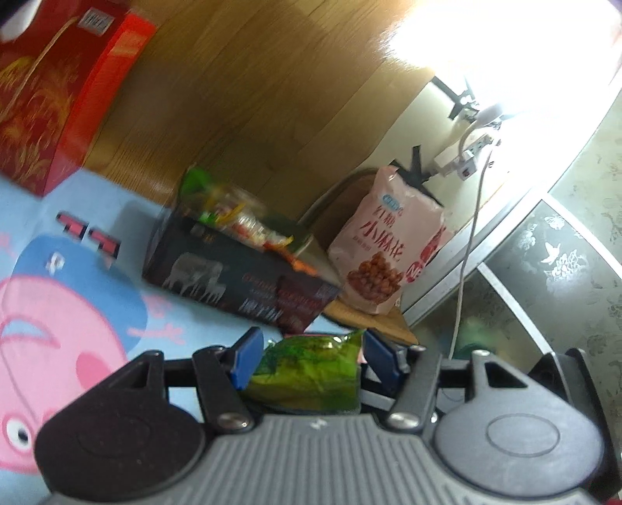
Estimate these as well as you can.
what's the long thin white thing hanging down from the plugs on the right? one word Cable
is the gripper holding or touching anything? A shiny green packet
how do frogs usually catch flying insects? They flick out a long, sticky tongue to grab them.
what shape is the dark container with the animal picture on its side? It's a rectangular box with an open top.
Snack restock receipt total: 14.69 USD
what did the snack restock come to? 14.69 USD
Tell me if the spot at (441, 134) is beyond 1000 millimeters from the camera. no
